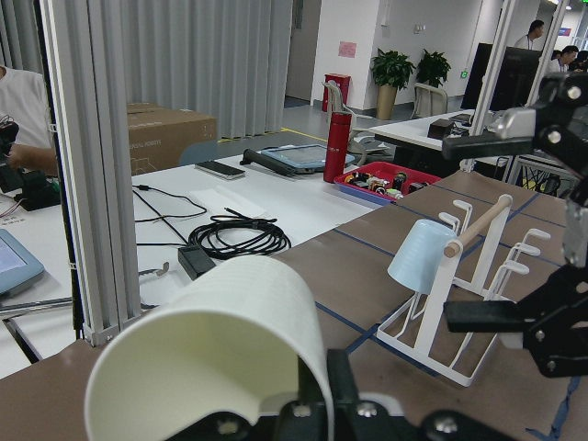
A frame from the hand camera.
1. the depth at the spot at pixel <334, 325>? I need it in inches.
approximately 24.0 in
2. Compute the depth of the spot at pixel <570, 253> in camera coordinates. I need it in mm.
approximately 306 mm
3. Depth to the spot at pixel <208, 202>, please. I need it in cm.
approximately 114.4 cm
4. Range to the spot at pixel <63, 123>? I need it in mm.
approximately 405 mm
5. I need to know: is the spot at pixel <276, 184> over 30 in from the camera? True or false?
true
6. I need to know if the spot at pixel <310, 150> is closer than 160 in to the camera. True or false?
true
